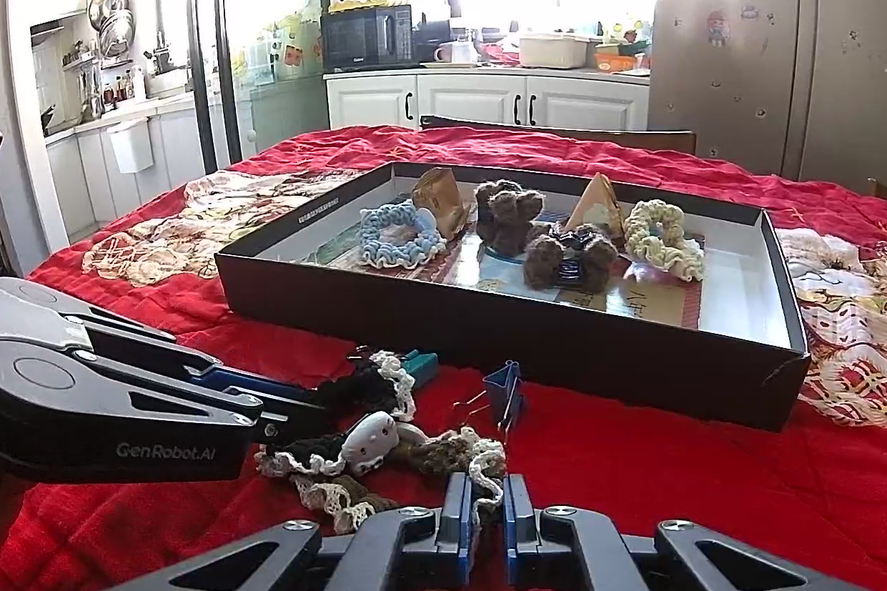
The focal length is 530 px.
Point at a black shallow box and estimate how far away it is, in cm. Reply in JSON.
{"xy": [743, 364], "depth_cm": 20.1}
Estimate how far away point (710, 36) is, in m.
1.125
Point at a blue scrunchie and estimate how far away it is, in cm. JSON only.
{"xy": [382, 254], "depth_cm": 33.1}
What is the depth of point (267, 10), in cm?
174.6
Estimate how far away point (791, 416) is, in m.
0.219
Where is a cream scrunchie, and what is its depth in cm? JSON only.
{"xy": [668, 251], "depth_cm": 30.8}
